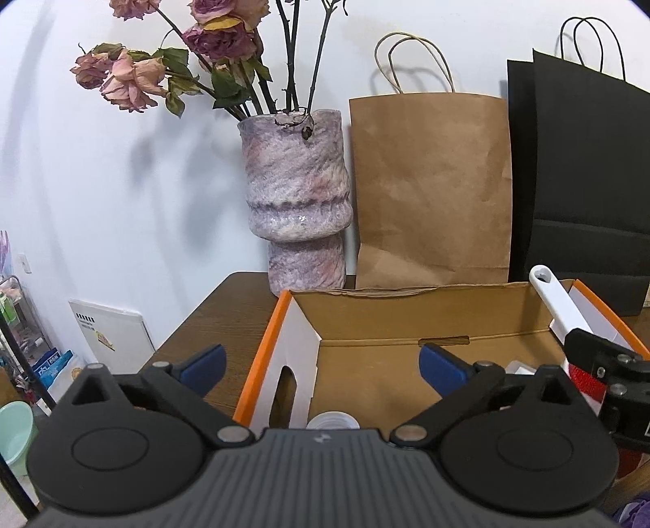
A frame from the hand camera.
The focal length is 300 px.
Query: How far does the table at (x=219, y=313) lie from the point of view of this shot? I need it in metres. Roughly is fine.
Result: About 0.39 m
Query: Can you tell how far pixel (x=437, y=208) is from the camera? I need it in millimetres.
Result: About 343 mm
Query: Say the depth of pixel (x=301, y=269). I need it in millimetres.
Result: About 377 mm
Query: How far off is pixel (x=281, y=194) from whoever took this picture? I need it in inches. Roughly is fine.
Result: About 13 in
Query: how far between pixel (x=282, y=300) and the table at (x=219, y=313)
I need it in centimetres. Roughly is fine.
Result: About 16 cm
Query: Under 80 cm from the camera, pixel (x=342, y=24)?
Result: Yes
